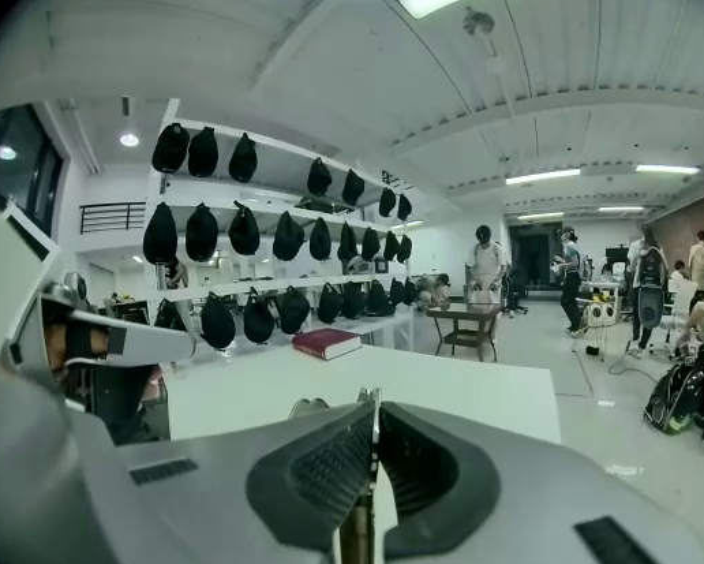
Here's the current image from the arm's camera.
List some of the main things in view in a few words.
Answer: Book, white table, black bags, shelves, people, backpack
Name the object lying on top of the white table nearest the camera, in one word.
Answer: Book
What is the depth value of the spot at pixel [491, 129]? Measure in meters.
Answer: 1.96 metres
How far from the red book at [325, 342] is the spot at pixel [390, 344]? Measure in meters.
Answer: 2.00 metres
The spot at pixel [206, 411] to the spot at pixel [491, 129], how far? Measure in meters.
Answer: 3.43 metres
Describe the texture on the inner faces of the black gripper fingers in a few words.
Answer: Small raised bumps or grid
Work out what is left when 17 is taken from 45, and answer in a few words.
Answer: Twenty-eight
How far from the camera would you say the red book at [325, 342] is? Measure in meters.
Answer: 0.64 metres
